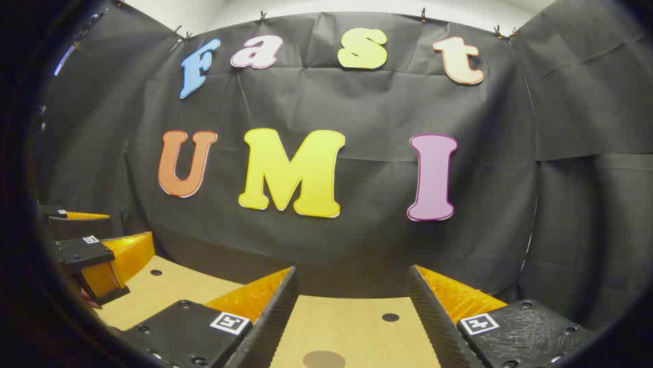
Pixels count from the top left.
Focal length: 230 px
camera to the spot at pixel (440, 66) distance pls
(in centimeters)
67.5 centimeters.
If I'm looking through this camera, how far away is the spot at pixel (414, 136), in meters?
0.663 meters.
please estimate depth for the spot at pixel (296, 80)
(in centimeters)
74.3 centimeters.
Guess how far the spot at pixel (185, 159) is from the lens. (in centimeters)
72.6 centimeters.
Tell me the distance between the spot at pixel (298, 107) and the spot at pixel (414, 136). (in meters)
0.410 meters.
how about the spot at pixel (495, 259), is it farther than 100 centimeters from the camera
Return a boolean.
False
